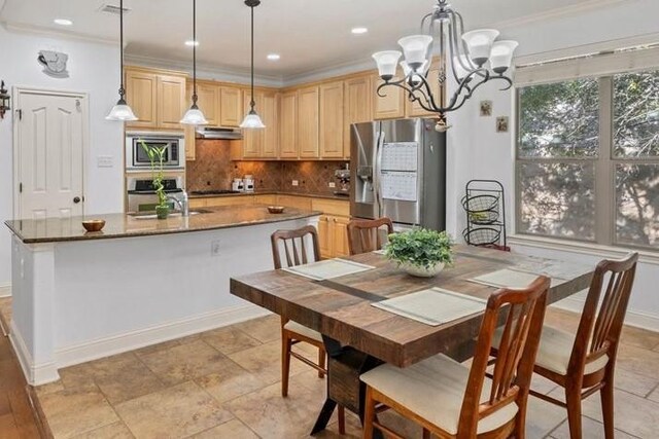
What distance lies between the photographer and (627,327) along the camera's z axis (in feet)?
12.8

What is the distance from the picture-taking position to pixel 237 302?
3.98 meters

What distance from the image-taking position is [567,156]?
4.32 metres

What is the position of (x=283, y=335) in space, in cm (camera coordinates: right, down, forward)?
(-25, 64, 265)

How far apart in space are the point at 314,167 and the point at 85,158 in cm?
309

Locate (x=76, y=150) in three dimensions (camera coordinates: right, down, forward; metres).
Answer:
(-2.63, -0.72, 5.00)

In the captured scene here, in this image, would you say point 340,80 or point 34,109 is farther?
point 340,80

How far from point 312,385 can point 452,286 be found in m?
1.17

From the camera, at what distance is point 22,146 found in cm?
471

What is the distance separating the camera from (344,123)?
6.03 meters

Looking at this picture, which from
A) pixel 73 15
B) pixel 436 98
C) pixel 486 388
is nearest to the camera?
pixel 486 388

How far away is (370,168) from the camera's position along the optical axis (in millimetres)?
5316

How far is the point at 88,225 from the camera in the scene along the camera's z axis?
9.82 feet

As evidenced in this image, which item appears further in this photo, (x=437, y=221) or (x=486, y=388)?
(x=437, y=221)

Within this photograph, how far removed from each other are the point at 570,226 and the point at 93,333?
3.99 m

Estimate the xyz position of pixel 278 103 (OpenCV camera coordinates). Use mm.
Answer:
(-747, -1705, 7047)

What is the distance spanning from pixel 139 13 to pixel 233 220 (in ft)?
7.01

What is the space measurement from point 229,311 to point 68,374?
1.25m

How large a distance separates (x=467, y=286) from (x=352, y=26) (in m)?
3.22

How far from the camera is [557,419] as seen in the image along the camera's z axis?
2.49 meters

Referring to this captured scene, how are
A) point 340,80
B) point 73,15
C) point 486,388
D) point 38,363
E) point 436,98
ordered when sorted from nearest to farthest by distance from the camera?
point 486,388
point 38,363
point 73,15
point 436,98
point 340,80

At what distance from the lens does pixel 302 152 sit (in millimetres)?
6699

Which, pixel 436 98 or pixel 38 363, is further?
pixel 436 98
